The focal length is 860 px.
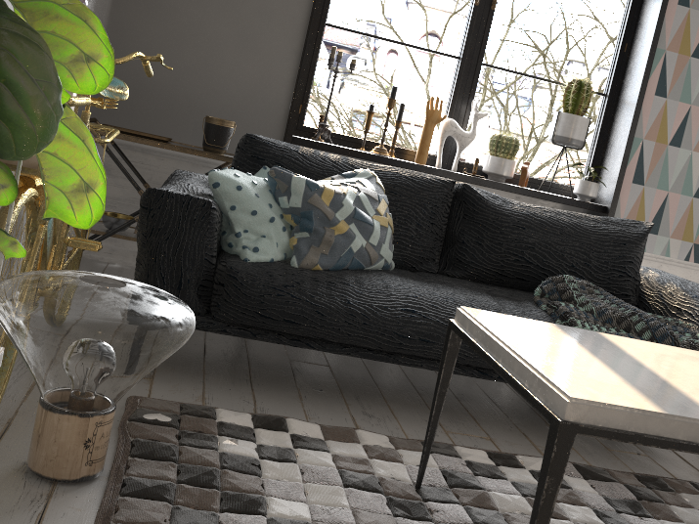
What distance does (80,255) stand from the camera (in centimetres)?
327

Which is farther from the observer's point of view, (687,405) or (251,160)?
(251,160)

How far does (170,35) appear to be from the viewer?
413 centimetres

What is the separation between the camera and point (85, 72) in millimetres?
1471

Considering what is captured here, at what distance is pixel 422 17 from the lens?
34.9 meters

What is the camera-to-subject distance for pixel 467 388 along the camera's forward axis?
3429 mm

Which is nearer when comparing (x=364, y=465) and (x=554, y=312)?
(x=364, y=465)

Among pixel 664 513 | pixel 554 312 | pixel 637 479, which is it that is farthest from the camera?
pixel 554 312

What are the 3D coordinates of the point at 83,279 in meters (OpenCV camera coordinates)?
(-0.64, 0.04, 2.12)

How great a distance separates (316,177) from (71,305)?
1593 mm

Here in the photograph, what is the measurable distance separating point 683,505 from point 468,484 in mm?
728

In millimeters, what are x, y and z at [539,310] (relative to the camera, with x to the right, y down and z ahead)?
(677, 172, 3084)

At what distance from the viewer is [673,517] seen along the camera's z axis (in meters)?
2.50

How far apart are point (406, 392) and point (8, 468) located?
5.13 ft

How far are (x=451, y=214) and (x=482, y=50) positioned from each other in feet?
4.84

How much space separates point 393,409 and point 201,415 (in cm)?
77

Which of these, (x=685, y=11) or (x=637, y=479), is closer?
(x=637, y=479)

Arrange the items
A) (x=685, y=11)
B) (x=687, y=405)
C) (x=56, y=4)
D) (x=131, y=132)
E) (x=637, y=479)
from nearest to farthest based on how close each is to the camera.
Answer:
(x=56, y=4) → (x=687, y=405) → (x=637, y=479) → (x=131, y=132) → (x=685, y=11)

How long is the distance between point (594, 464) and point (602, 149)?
95.0 inches

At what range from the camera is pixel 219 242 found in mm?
2930

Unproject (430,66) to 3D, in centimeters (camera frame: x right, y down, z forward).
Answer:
(95, -229, 1002)

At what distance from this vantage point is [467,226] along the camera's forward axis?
134 inches

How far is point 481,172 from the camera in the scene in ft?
15.4
